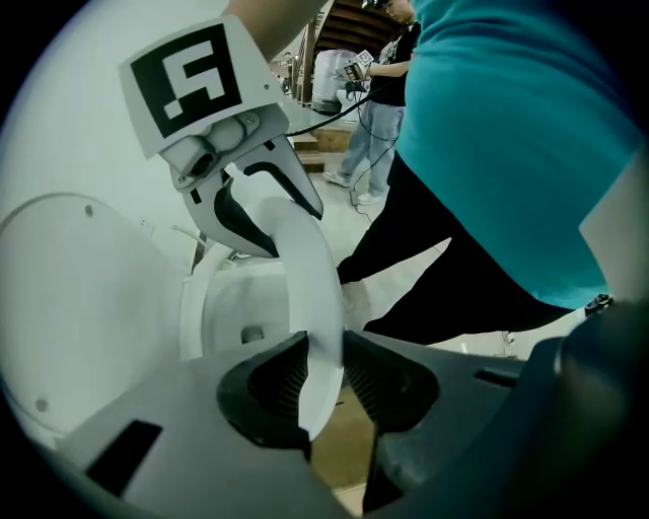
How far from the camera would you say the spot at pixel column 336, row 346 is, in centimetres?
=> I'd estimate 10 cm.
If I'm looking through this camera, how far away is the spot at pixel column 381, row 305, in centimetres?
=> 82 cm from the camera.
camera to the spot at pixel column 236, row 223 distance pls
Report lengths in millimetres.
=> The depth is 135 mm.
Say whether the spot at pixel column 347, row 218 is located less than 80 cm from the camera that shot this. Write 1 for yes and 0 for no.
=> 0
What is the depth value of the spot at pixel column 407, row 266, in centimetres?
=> Looks like 97 cm.
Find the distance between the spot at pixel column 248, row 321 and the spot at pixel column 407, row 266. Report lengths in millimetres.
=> roughly 969 mm
